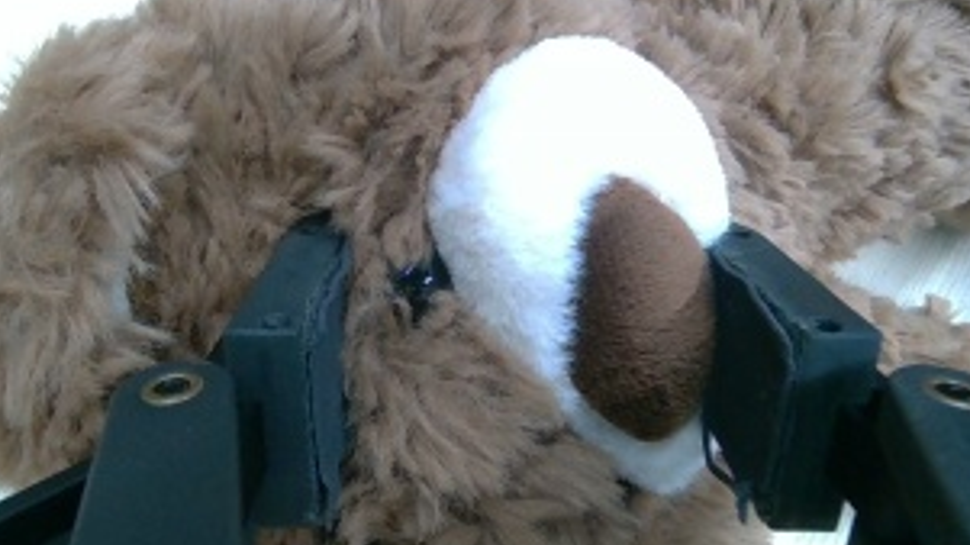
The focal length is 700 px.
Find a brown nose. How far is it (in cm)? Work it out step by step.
Position in the image: (646, 288)
Edges: (632, 435), (657, 198)
Size in the image = sqrt((657 - 632)^2 + (435 - 198)^2) = 238 px
Real size: about 3.3 cm
Distance = focal length * real size / size in the image = 700 * 3.3 / 238 = 9.7 cm
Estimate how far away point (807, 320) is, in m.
0.078
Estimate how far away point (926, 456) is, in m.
0.062
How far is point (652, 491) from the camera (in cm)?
10.7
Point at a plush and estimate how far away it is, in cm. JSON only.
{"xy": [584, 56], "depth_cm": 10.5}
